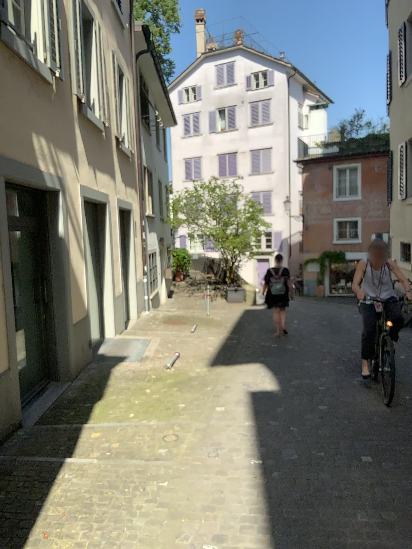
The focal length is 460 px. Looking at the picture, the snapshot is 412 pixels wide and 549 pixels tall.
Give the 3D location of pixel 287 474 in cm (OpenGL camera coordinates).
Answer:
(55, -137, -314)

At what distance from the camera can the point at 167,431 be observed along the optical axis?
4.11 m

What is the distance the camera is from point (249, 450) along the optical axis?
3.58 metres

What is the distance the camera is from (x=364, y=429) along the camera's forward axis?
3.97 meters

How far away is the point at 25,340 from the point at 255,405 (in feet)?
8.09

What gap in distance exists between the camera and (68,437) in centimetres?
399

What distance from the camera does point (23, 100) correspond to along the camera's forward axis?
4.72 m

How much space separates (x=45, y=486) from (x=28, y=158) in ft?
10.5

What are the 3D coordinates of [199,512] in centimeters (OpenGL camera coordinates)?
(-4, -140, -270)

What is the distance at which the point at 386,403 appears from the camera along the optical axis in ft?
15.3

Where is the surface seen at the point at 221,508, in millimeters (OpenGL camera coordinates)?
(84, -1394, -2738)

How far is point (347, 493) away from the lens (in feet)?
9.43

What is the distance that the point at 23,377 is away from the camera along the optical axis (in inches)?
187

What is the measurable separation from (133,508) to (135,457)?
79 centimetres

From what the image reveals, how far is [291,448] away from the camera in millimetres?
3590
